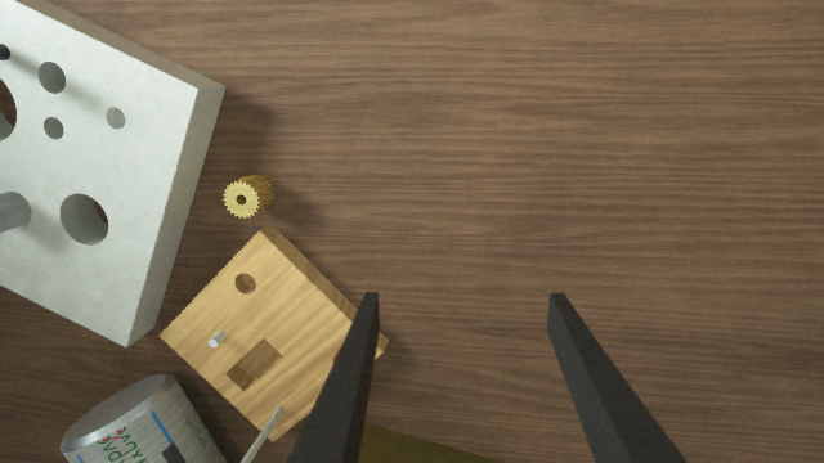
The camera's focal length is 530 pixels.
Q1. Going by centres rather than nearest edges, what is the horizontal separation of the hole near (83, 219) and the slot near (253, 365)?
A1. 134 mm

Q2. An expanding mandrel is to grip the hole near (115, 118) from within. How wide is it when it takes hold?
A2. 12 mm

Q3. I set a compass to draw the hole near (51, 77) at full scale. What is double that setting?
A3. 17 mm

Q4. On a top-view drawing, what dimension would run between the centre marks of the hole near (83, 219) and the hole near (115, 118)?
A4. 68 mm

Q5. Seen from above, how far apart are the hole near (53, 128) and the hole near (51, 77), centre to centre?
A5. 28 mm

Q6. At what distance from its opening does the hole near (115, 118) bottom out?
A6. 6 mm

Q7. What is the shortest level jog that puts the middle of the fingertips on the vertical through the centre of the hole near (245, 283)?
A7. 152 mm

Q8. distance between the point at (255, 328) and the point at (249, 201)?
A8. 86 mm

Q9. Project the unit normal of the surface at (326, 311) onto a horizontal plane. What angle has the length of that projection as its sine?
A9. 0°

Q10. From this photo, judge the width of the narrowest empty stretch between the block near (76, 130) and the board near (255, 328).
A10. 11 mm

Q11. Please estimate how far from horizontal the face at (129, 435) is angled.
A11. 45°

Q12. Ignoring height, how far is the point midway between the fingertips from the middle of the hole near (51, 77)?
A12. 247 mm

